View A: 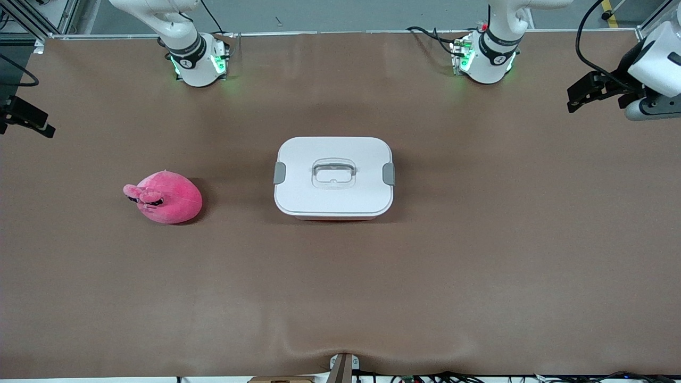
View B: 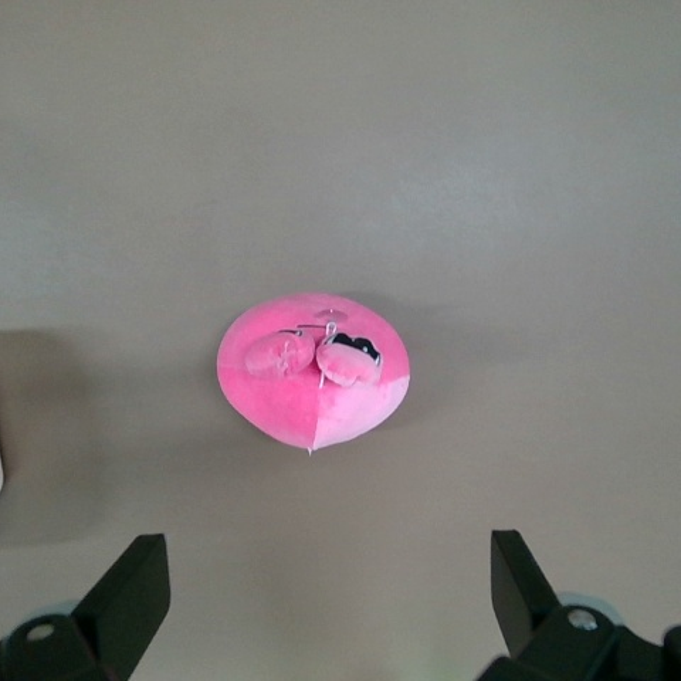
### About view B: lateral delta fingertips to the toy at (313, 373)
The side-to-side move that centers the gripper on the toy at (313, 373) is 1.2 inches left.

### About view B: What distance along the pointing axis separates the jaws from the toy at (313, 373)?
The remaining forward travel before the fingers are even with the toy at (313, 373) is 12.2 inches.

